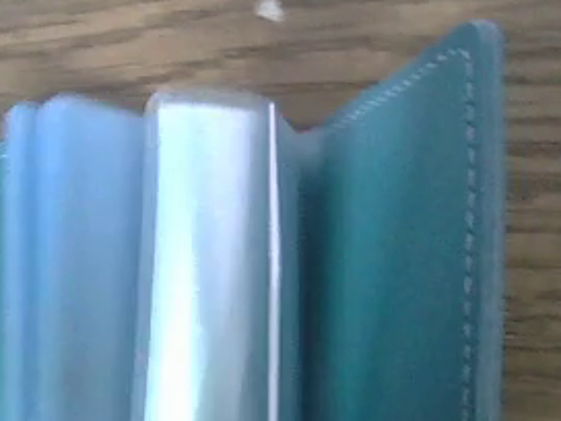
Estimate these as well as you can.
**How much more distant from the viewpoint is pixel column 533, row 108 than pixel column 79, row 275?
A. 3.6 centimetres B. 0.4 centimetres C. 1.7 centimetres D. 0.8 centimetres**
A. 3.6 centimetres

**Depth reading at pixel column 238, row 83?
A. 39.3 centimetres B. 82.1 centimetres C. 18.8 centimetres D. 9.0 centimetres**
C. 18.8 centimetres

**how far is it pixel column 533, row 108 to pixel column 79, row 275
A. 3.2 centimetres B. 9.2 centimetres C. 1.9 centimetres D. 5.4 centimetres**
B. 9.2 centimetres

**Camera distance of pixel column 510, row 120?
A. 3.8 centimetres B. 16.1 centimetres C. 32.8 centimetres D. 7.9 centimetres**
B. 16.1 centimetres

